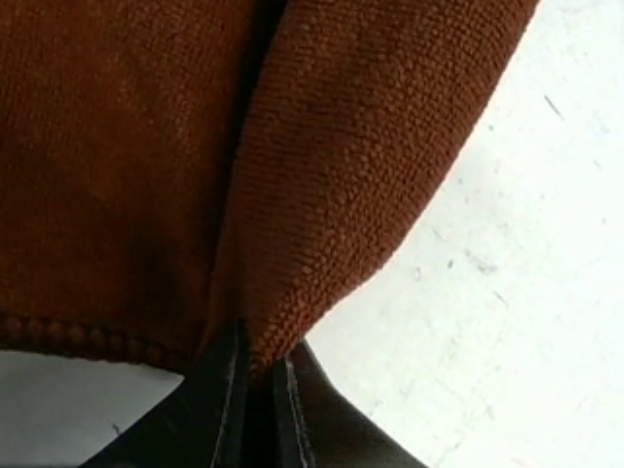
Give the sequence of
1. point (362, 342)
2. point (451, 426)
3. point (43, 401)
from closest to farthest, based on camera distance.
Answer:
point (43, 401), point (362, 342), point (451, 426)

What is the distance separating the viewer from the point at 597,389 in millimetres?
282

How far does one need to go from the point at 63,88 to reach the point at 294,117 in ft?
0.139

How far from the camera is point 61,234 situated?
0.141 metres

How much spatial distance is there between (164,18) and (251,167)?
3.4 cm

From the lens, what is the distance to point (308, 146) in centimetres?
13.9

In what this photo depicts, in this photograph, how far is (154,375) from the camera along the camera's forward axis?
162mm

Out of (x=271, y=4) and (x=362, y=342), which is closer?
(x=271, y=4)

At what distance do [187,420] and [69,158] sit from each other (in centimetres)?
6.5

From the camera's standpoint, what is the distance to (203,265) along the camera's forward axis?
0.516 ft

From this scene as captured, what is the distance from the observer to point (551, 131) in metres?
0.248

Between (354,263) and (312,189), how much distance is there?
0.61 inches

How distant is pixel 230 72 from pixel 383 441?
91mm

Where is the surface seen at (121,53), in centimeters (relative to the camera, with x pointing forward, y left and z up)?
(14.3, 3.6, 3.4)

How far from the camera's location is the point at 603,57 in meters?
0.264

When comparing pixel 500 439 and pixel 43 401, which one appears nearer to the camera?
pixel 43 401

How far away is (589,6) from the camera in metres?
0.256

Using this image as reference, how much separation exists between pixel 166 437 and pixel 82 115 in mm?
73

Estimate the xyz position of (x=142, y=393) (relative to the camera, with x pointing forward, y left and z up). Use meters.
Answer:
(0.160, 0.036, -0.034)

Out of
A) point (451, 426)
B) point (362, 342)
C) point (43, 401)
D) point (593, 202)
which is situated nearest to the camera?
point (43, 401)

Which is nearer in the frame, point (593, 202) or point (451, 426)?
point (451, 426)

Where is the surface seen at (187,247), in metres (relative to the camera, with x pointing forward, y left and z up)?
(0.155, 0.025, -0.003)

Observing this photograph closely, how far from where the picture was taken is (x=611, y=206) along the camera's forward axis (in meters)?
0.276
